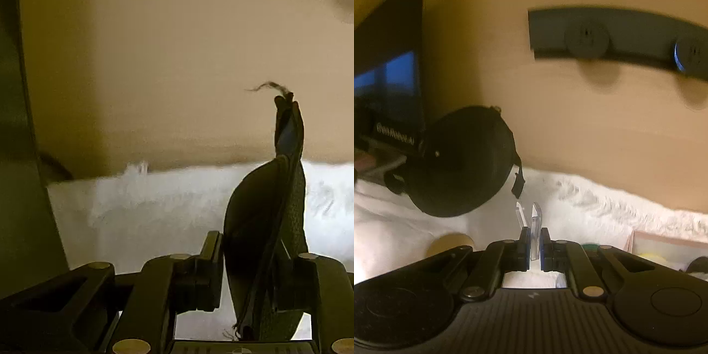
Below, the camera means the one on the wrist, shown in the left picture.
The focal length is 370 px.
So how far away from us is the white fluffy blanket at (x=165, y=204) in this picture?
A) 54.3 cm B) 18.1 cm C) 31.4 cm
C)
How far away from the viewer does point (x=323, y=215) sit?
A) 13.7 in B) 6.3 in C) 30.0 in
A)
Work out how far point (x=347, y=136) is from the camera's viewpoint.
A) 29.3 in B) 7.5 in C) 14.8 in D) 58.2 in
C)
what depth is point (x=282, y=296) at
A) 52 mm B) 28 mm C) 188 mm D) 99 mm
D)
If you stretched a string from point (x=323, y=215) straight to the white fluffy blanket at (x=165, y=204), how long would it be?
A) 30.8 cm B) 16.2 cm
B)
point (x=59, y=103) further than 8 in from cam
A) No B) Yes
B)
